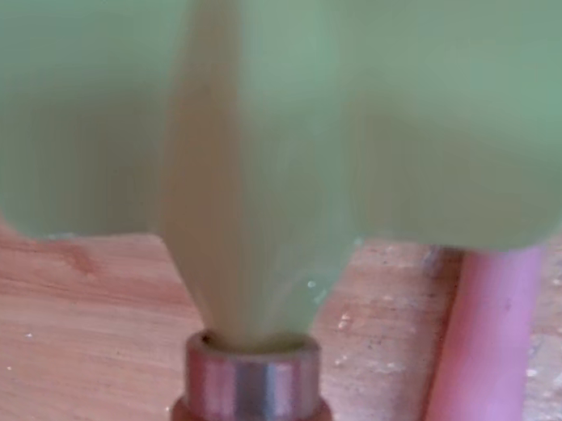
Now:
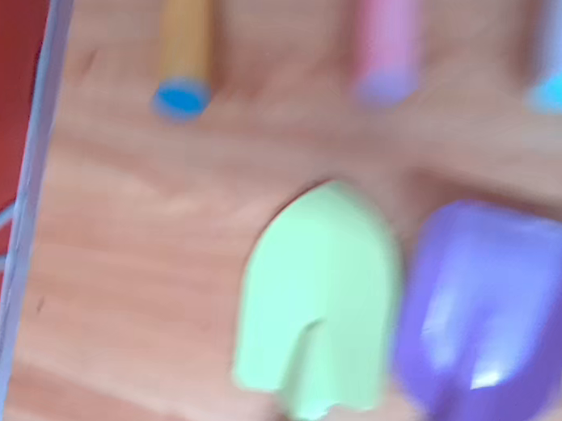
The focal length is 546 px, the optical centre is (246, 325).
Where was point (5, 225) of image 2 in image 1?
out of view
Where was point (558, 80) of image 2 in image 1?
out of view
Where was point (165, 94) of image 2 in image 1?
out of view
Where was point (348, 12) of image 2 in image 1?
out of view
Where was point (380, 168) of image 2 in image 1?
out of view
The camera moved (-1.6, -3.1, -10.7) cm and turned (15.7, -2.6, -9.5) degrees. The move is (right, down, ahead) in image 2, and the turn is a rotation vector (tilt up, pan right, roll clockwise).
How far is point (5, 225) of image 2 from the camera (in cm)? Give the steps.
Match in image 1: out of view, so can't triangulate
Depth: about 35.4 cm
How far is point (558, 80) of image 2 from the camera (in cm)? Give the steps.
Match in image 1: out of view, so can't triangulate
Depth: about 21.4 cm
